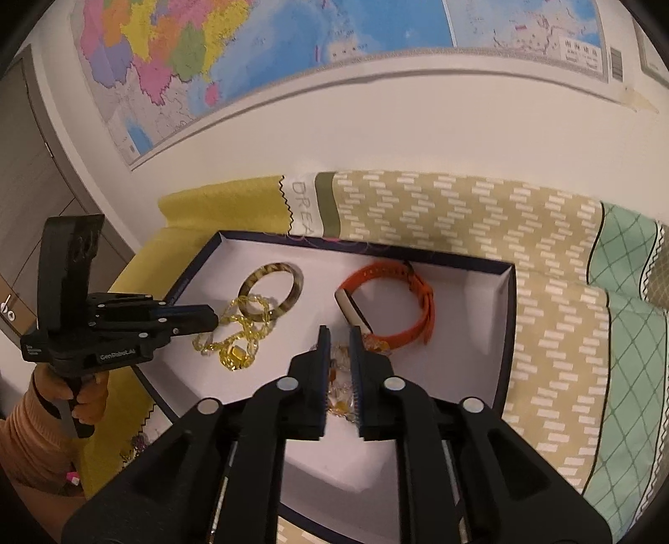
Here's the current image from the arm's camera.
(1) Depth reading at the surface at <207, 361>?
Solution: 197 mm
(2) Say the depth of the surface at <302, 109>.
Solution: 225 mm
(3) In this image, is the surface at <468, 222> over 500 mm away from the camera?
Solution: nope
(4) please estimate depth for the surface at <505, 335>
Solution: 123 mm
